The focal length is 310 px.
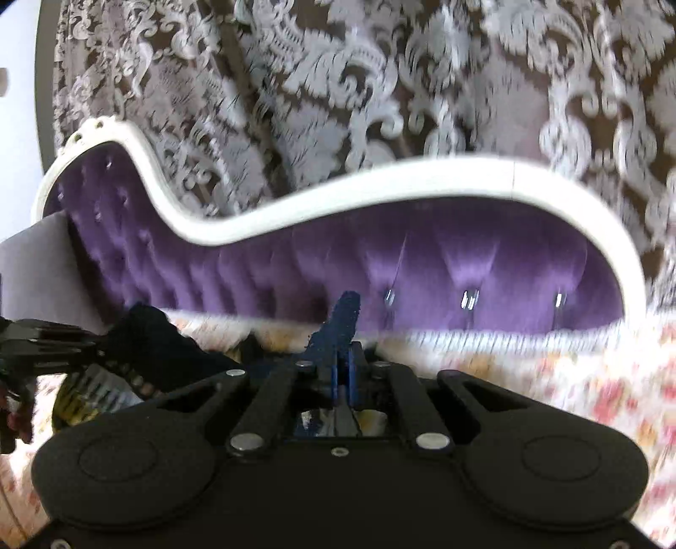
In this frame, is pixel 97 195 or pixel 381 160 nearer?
pixel 381 160

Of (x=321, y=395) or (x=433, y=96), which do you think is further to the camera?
(x=433, y=96)

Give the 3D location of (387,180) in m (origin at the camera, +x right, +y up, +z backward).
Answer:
(0.052, 0.113, -0.352)

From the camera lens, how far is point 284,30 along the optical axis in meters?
0.281

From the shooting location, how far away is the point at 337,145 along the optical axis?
1.201ft

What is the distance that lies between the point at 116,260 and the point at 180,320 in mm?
272

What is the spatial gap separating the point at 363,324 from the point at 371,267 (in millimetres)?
72

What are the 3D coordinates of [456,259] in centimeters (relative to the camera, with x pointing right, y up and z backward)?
(11.7, 1.8, -30.5)

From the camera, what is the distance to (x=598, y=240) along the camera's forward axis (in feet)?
0.815

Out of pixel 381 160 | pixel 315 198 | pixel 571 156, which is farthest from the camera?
pixel 315 198

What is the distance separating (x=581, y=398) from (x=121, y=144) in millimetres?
939

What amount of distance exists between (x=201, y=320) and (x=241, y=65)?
1.444 ft

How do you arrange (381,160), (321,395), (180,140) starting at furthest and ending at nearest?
(180,140), (381,160), (321,395)

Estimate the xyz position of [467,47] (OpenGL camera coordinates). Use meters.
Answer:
(0.143, 0.262, -0.267)

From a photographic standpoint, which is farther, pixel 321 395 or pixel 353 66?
pixel 353 66

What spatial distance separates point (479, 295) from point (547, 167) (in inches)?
6.31

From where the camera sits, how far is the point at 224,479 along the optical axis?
4.5 centimetres

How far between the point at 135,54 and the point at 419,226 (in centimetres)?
69.7

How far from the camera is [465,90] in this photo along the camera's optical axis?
0.304 m

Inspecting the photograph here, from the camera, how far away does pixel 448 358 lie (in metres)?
0.300

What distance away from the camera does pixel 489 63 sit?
0.784 ft

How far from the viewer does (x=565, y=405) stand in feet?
0.670

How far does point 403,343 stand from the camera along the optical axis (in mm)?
333
